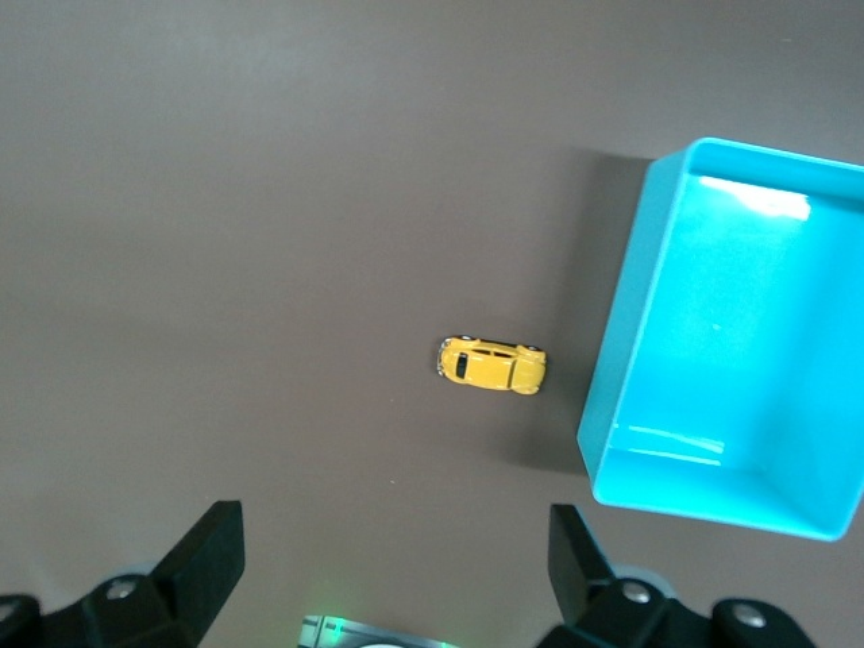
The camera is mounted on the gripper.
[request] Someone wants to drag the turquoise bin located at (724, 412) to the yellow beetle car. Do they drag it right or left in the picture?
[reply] Left
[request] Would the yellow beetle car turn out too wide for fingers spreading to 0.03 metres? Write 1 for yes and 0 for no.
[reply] 1
